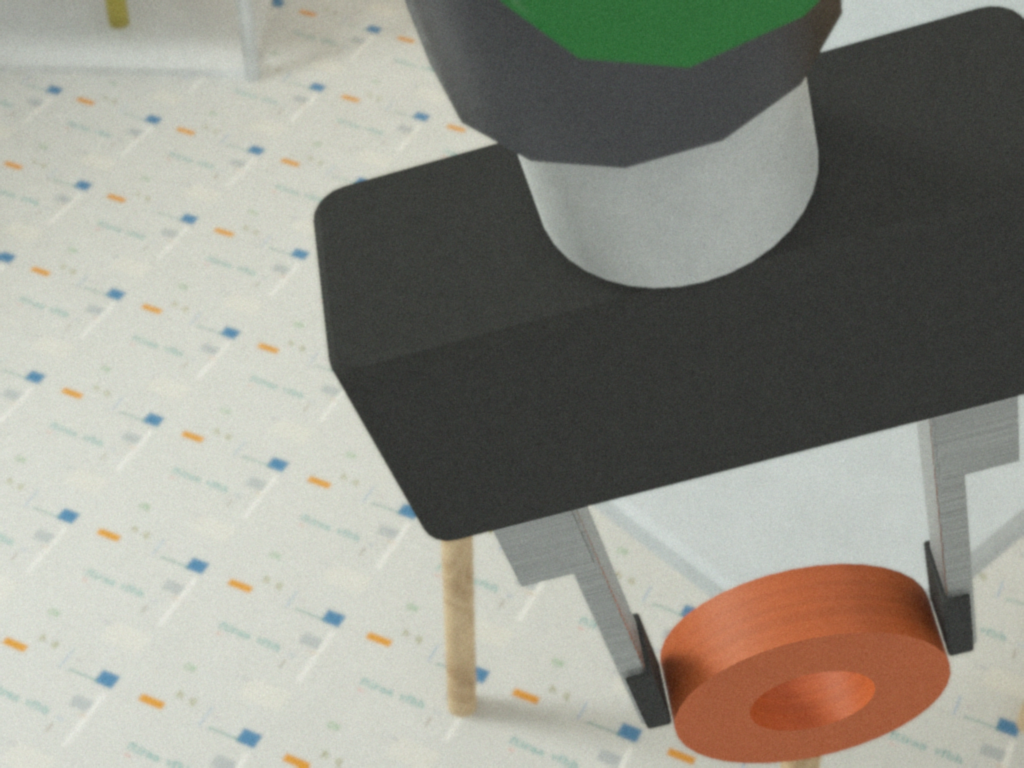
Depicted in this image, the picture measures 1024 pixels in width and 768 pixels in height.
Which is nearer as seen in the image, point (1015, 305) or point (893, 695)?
point (1015, 305)

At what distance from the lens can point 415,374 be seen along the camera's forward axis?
306mm

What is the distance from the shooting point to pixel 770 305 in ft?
0.999

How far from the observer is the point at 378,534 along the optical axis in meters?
1.907

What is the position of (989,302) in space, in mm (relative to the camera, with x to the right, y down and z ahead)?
(81, -14, 313)

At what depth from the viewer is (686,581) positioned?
1.861 metres

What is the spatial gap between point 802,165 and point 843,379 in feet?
0.165

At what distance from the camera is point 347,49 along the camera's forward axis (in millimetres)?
2566

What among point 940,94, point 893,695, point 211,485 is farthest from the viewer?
point 211,485

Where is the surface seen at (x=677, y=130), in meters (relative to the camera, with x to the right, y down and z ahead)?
(0.023, -0.035, 0.254)

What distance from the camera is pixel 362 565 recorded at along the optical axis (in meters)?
1.876

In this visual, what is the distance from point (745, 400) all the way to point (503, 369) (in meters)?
0.047

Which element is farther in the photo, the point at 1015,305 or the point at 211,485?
the point at 211,485

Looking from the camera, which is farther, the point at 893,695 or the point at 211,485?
the point at 211,485

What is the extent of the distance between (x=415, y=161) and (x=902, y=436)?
114.4cm

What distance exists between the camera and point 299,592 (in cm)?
185.1

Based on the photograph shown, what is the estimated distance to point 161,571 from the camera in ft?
6.138

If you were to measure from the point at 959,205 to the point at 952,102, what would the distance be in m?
0.022

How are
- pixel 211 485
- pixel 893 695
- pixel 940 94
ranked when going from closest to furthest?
pixel 940 94
pixel 893 695
pixel 211 485

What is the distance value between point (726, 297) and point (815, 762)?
3.501 feet

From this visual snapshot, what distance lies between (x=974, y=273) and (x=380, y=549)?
161.2 centimetres

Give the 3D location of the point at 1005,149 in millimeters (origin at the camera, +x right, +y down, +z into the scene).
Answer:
(80, -38, 298)

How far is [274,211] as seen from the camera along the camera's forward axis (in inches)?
90.59
